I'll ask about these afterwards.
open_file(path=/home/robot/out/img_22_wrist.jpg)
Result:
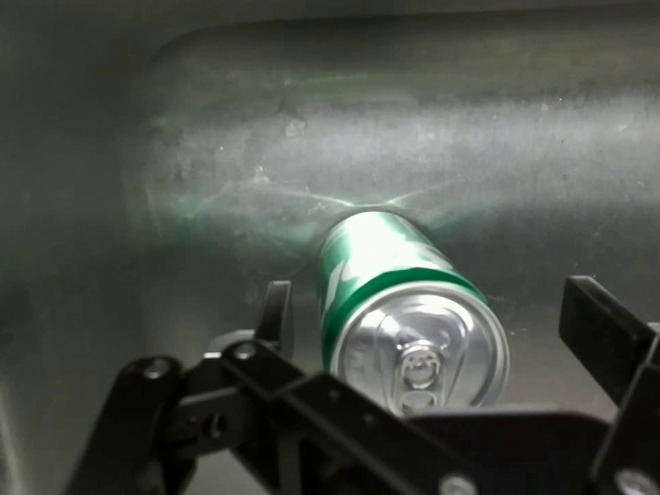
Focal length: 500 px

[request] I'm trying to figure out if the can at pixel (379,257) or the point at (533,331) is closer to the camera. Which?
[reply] can at pixel (379,257)
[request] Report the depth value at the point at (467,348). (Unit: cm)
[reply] 15.3
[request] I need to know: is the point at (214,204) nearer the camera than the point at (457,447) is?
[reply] no
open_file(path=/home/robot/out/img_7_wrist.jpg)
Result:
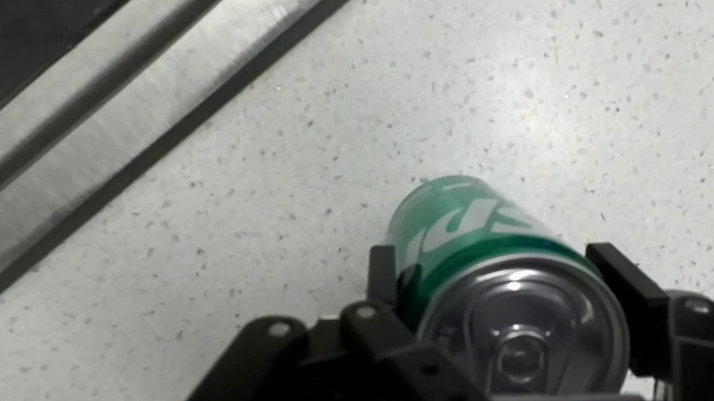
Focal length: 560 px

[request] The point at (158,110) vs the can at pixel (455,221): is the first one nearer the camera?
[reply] no
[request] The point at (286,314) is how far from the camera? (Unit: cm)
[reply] 24.4
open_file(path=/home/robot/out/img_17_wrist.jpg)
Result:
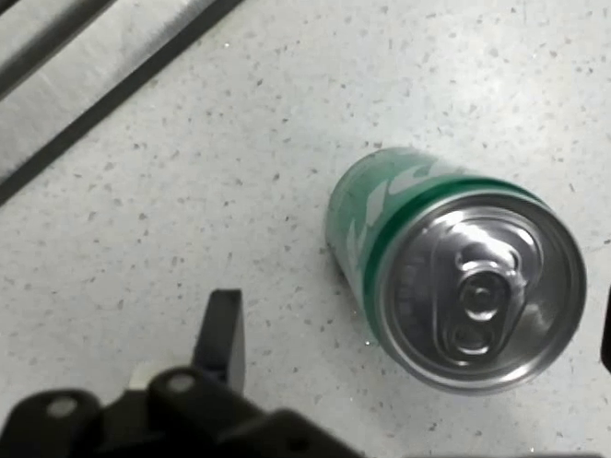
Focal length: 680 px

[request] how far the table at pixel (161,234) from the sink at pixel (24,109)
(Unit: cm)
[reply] 6.9
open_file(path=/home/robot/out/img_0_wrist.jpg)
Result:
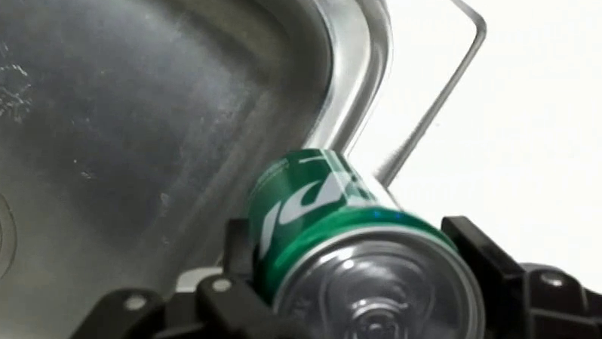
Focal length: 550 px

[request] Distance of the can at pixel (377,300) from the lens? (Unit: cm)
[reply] 14.0
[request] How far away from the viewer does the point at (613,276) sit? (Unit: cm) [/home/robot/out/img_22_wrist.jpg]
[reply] 25.7
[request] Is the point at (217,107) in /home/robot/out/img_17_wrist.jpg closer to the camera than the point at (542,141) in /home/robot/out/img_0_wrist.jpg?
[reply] yes
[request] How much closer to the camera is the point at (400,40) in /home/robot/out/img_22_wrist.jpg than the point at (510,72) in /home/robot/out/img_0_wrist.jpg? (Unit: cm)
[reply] 9.2
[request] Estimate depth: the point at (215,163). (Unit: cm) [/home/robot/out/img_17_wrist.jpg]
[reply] 27.0
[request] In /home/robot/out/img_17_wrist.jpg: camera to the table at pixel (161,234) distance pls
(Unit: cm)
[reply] 27.2
